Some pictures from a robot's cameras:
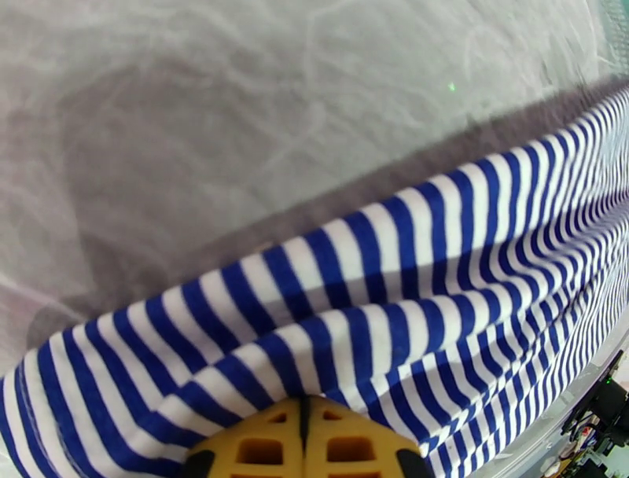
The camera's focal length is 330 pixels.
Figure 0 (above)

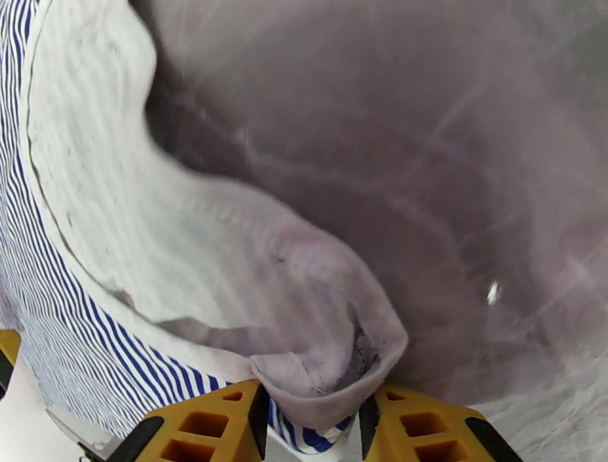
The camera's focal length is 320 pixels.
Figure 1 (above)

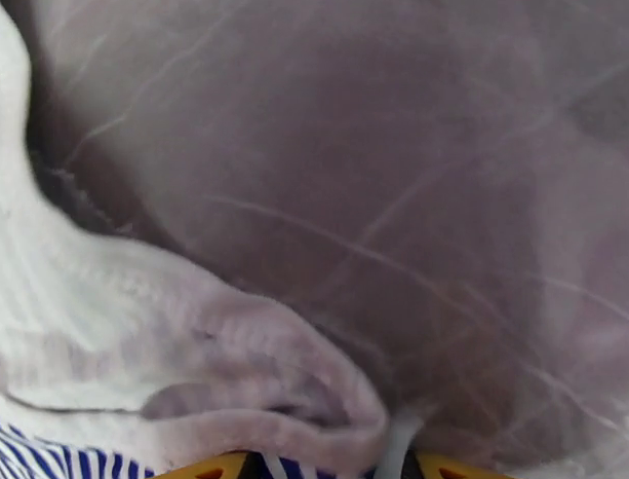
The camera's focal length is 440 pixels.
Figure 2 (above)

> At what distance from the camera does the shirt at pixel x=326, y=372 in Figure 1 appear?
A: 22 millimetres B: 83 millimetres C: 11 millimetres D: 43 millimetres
B
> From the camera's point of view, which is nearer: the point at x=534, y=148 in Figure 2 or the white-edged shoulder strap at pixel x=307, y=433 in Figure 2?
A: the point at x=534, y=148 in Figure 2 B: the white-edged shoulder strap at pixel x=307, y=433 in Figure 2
A
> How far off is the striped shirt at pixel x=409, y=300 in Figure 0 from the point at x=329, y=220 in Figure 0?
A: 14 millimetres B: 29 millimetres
B
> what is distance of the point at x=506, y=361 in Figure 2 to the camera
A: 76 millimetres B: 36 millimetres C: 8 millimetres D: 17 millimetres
A
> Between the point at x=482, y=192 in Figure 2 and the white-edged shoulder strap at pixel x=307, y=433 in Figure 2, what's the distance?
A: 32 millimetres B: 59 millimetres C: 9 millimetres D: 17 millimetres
B
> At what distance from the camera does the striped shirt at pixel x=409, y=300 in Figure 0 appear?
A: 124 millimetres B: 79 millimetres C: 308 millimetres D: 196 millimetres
B
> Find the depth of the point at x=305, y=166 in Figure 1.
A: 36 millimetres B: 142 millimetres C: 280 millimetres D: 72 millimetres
D
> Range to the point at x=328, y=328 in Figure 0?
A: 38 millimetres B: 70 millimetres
B
